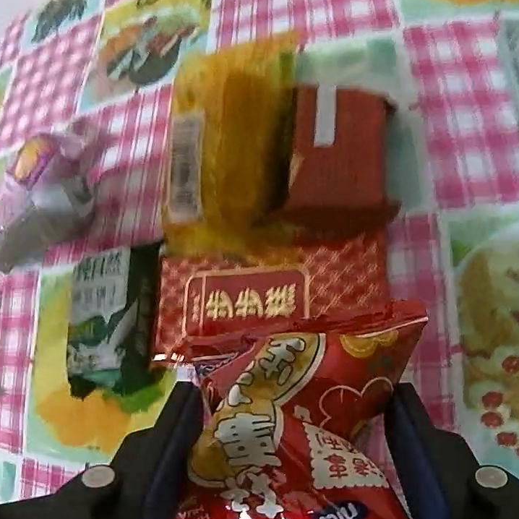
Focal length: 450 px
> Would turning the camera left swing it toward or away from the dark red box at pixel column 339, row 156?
away from
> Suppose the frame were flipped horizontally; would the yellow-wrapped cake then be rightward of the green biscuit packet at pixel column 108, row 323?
no
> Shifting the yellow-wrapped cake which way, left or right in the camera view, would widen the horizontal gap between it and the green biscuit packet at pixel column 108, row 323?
right
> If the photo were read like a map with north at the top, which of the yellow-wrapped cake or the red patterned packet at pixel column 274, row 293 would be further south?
the red patterned packet
